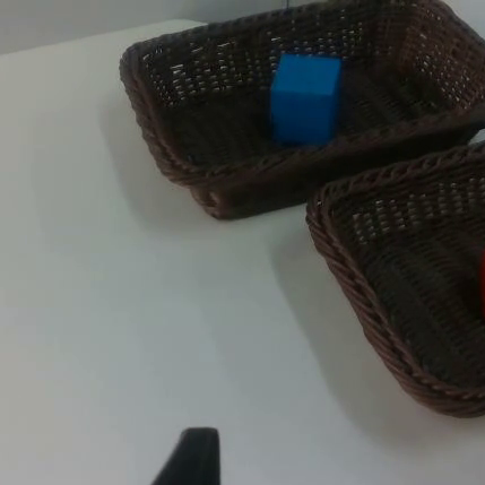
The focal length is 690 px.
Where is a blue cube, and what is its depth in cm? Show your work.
Pixel: (304, 91)
Edges: (270, 97), (337, 103)
Size in the image = sqrt((337 - 270)^2 + (103 - 97)^2) = 67 px
Real size: about 5.3 cm
Depth = focal length * real size / size in the image = 690 * 5.3 / 67 = 54.6 cm
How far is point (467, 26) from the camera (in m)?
0.599
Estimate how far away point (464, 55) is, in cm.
58.7
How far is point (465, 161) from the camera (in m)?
0.497
